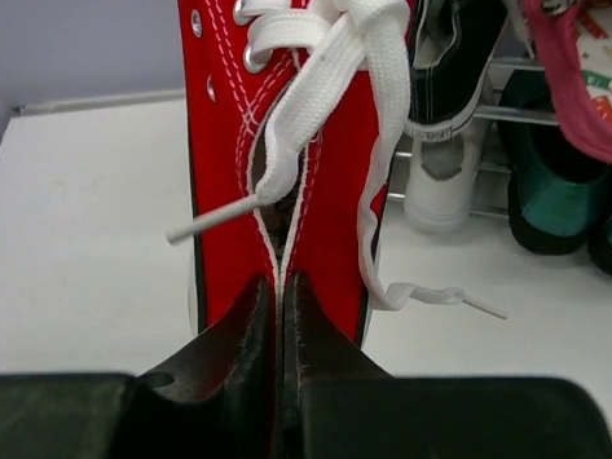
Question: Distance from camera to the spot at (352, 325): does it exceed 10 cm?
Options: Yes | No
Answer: Yes

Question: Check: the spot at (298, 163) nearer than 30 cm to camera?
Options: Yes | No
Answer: Yes

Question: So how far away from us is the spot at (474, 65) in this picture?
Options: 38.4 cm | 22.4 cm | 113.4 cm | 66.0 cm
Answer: 38.4 cm

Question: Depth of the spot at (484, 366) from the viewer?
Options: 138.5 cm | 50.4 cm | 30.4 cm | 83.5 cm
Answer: 50.4 cm

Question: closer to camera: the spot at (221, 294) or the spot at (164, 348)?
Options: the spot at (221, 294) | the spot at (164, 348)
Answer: the spot at (221, 294)

